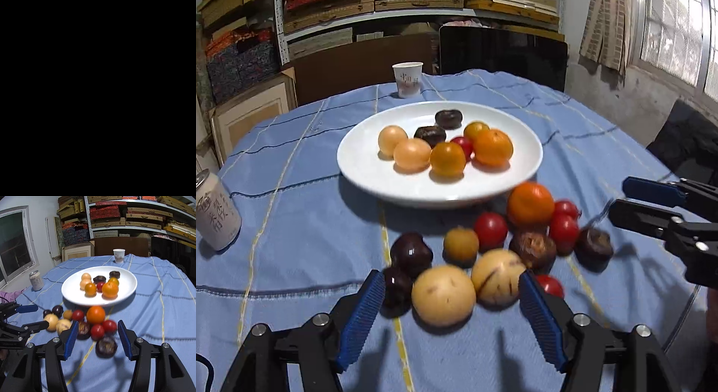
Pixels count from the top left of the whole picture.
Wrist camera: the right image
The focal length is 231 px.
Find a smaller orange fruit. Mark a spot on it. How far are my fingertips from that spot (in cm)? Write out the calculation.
Where the fingertips would meet: at (450, 275), depth ≈ 13.1 cm
Smaller orange fruit: at (448, 159), depth ≈ 23.9 cm
Forward = object depth - fingertip depth = 23.9 - 13.1 = 10.8 cm
Right of the fingertips ≈ -0.3 cm
Down from the fingertips ≈ -9.5 cm
Straight-line distance = sqrt(forward^2 + right^2 + down^2) = sqrt(10.8^2 + (-0.3)^2 + (-9.5)^2) = 14.4 cm
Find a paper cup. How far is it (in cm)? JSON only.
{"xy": [408, 79], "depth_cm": 46.1}
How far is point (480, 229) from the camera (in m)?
0.191
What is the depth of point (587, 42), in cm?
105.2
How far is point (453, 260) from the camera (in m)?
0.185
